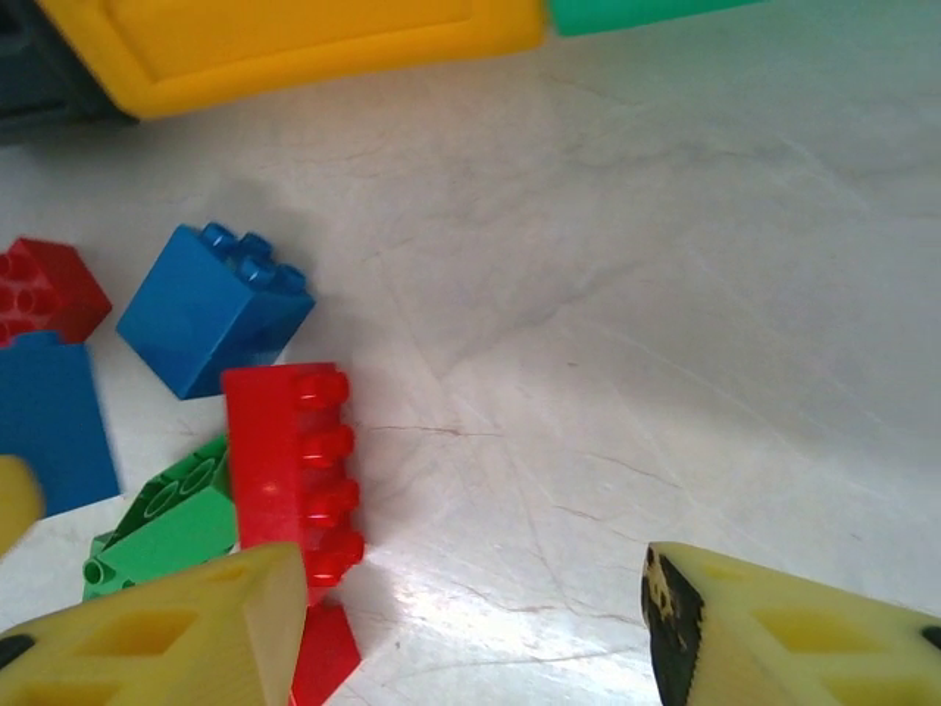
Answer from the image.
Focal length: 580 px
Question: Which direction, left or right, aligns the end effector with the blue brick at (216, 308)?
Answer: Left.

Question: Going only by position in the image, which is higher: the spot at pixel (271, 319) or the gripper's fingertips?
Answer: The spot at pixel (271, 319).

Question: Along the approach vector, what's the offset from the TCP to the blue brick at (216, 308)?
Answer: 7.6 cm.

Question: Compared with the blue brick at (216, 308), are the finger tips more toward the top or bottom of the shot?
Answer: Bottom.

